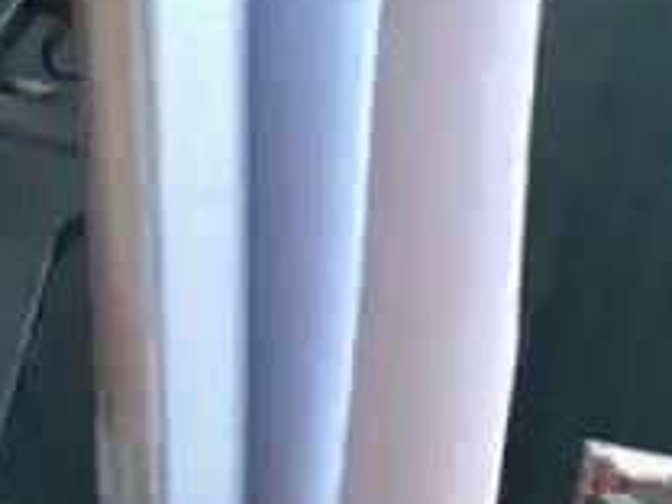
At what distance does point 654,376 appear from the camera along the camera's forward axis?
1565 millimetres

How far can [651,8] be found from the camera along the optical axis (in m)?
1.481

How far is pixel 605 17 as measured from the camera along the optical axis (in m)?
1.462

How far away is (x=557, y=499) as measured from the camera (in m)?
1.551

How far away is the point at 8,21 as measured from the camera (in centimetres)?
55.8

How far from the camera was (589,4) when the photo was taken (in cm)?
145.4
